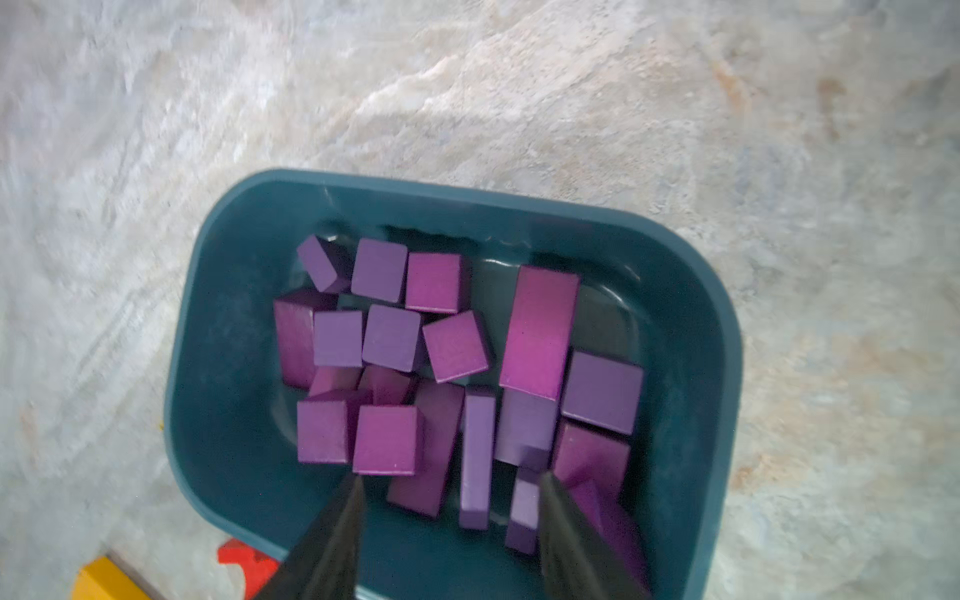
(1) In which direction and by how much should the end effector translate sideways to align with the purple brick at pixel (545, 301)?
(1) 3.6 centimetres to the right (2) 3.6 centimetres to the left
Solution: 1
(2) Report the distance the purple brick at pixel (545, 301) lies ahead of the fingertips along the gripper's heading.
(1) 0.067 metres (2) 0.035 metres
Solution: 1
